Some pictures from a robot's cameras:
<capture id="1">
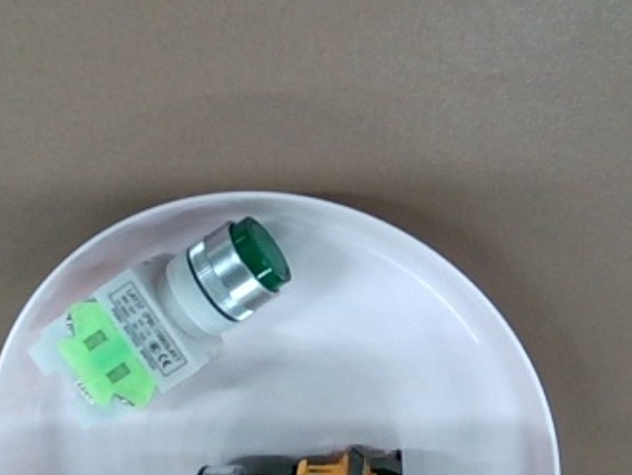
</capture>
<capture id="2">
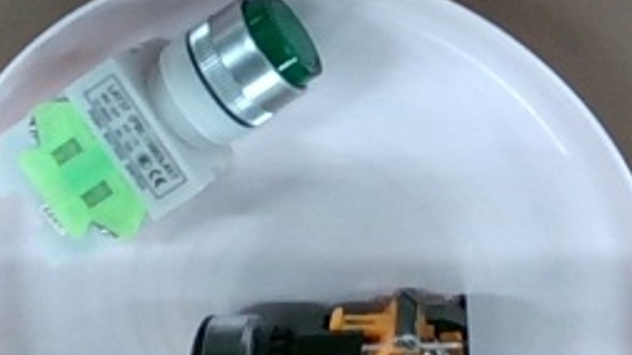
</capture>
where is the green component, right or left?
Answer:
left
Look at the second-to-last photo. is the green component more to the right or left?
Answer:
left
